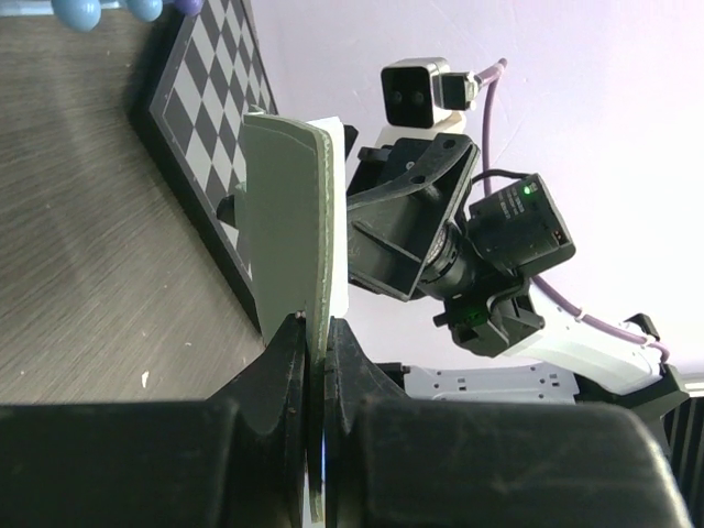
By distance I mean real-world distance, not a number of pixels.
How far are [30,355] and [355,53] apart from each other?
629 mm

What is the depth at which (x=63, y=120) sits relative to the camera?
23.4 cm

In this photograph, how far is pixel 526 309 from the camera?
0.410 metres

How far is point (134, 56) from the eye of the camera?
0.315 metres

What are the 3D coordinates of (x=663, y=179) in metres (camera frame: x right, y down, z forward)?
(0.495, -0.134, 0.783)

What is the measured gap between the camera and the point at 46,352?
20.5cm

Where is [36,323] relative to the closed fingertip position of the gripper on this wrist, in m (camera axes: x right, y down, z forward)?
(-0.127, 0.008, 0.052)

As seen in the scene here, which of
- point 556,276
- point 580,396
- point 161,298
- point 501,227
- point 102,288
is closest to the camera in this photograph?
point 102,288

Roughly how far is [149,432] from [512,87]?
785 millimetres

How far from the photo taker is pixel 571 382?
537mm

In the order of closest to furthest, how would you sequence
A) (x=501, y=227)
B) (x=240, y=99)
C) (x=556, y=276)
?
(x=501, y=227) < (x=240, y=99) < (x=556, y=276)

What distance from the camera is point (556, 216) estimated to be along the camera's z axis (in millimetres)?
323

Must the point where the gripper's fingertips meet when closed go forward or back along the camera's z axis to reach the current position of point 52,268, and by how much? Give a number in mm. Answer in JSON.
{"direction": "forward", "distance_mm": 65}

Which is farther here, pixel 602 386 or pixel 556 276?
pixel 556 276

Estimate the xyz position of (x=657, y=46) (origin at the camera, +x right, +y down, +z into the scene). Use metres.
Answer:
(0.436, -0.311, 0.705)

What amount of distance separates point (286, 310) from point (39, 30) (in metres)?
0.207

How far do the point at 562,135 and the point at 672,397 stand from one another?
426 mm

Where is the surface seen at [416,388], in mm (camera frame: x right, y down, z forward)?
(74, 146, 559)

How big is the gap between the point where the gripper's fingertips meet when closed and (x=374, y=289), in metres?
0.117

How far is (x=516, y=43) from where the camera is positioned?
697 millimetres

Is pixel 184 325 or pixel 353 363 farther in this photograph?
pixel 184 325

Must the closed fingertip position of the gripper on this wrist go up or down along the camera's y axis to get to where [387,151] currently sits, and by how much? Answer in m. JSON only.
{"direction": "up", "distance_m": 0.095}

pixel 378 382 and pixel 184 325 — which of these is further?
pixel 184 325

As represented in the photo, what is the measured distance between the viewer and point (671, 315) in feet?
2.883

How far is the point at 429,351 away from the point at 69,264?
768mm

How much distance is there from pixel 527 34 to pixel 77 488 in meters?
0.793

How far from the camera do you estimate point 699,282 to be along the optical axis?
854mm
